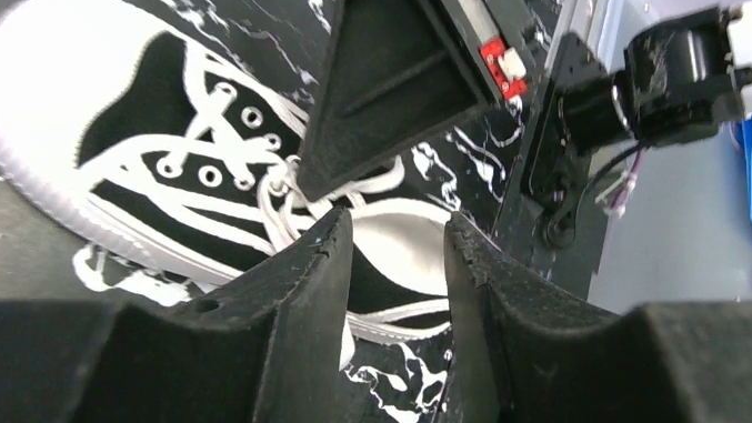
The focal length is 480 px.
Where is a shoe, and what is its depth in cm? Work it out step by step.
Position in the image: (146, 140)
Opposite edges: (164, 270), (270, 89)
Size in the image = sqrt((270 - 164)^2 + (270 - 89)^2) = 210 px
Actual size ≈ 9.1 cm
Depth = focal length * actual size / size in the image = 480 * 9.1 / 210 = 20.8 cm
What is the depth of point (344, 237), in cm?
13.2
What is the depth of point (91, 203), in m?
0.18
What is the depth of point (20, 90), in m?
0.17
